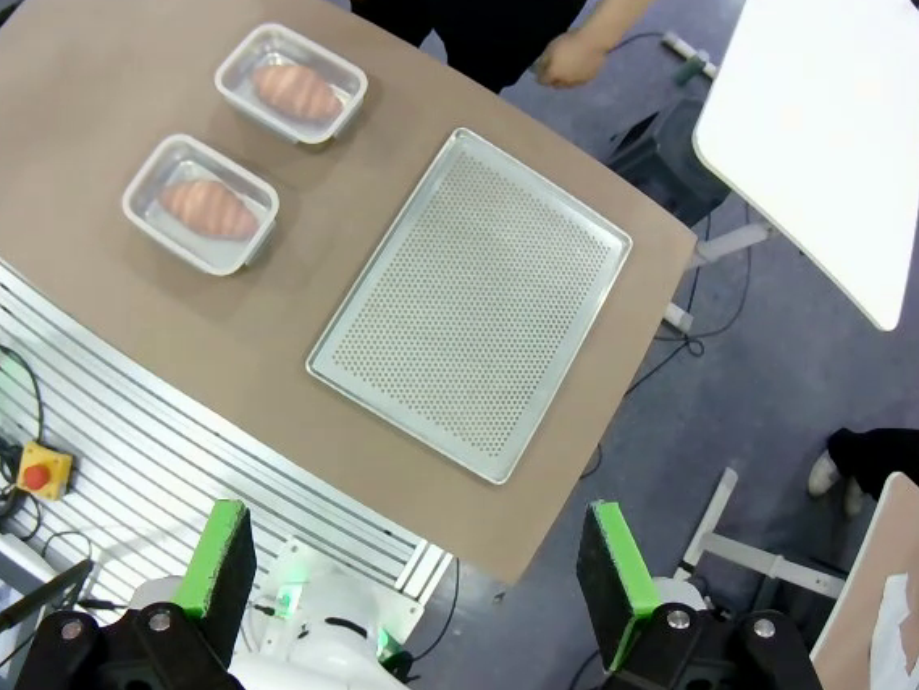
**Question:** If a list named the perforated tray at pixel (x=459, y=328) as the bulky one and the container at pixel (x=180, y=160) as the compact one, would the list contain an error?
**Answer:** no

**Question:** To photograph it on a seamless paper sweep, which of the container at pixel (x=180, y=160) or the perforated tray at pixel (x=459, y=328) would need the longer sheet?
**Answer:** the perforated tray

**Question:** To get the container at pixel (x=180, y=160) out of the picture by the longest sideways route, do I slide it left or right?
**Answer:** right

